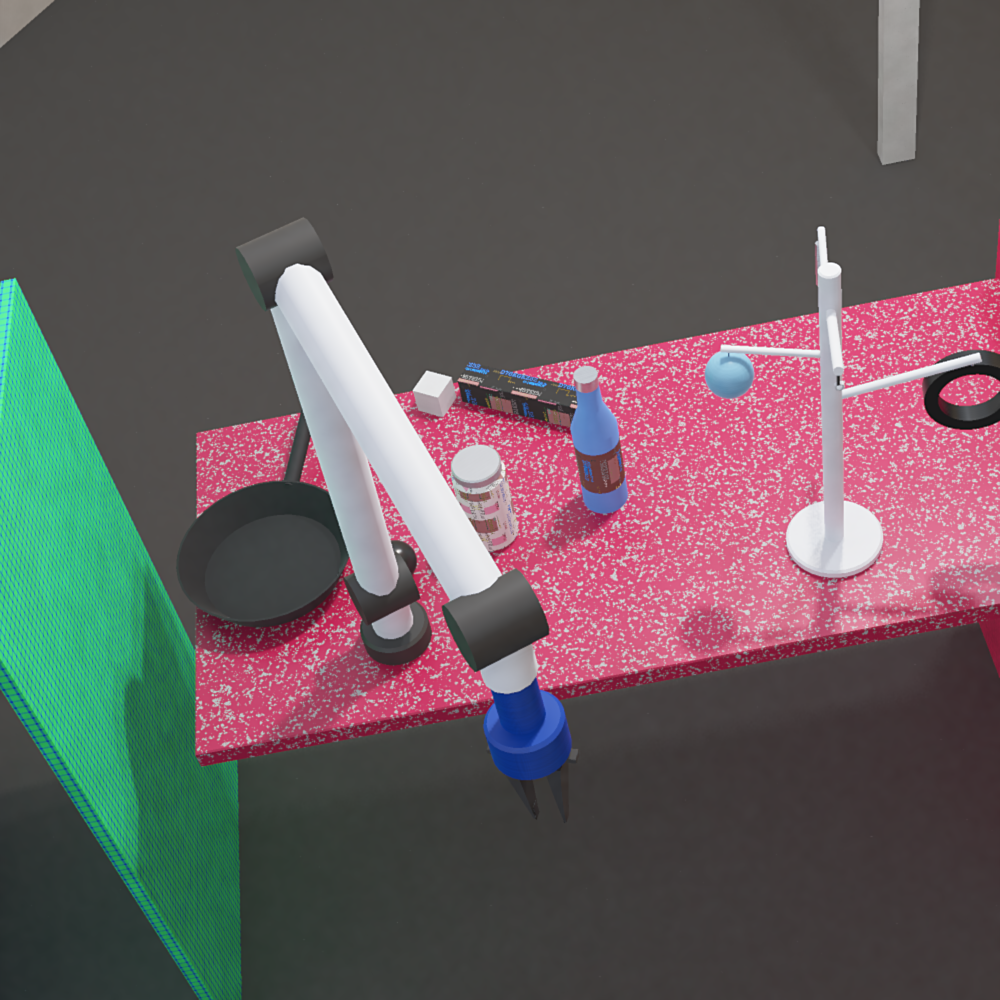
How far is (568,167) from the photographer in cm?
404.7

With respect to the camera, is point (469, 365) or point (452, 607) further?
point (469, 365)

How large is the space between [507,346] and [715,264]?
48.4cm

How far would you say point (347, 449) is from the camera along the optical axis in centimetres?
190.9

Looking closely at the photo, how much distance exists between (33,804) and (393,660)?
118.9cm

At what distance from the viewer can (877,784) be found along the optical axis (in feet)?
9.44

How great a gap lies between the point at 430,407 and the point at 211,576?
0.39 meters

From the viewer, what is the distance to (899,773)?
9.465 feet

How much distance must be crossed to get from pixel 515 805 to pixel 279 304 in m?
1.47

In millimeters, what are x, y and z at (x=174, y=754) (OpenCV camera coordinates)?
(-494, 387, 2672)

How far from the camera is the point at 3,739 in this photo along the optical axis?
3216mm

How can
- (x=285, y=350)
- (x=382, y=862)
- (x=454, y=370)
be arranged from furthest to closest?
(x=454, y=370)
(x=382, y=862)
(x=285, y=350)

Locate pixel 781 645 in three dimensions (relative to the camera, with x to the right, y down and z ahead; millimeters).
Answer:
(344, 178, 2148)

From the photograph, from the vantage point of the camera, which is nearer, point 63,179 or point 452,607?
point 452,607

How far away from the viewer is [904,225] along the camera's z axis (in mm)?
3744

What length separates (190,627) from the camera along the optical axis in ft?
10.90

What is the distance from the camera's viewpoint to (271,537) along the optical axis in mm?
2386
